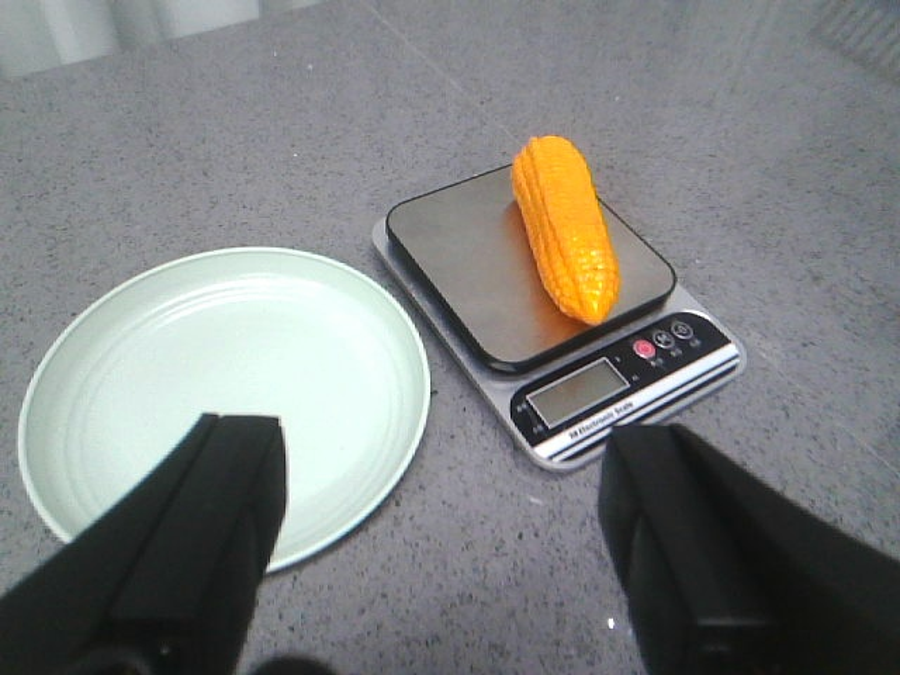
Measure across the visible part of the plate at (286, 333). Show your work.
Physical span ~ 19.6 cm
Edges: (34, 374), (423, 430)
Span in the image = sqrt((423 - 34)**2 + (430 - 374)**2) = 393 px
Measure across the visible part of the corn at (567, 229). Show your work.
Physical span ~ 4.3 cm
Edges: (530, 241), (604, 219)
Span in the image = sqrt((604 - 530)**2 + (241 - 219)**2) = 77 px
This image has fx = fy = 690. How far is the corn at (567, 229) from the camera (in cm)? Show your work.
Depth = focal length * physical span / span in the image = 690 * 4.3 / 77 = 38.5 cm
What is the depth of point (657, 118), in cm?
58.3
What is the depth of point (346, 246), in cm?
46.0
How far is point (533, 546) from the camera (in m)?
0.332
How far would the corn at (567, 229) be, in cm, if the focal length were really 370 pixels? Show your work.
Depth = focal length * physical span / span in the image = 370 * 4.3 / 77 = 20.7 cm
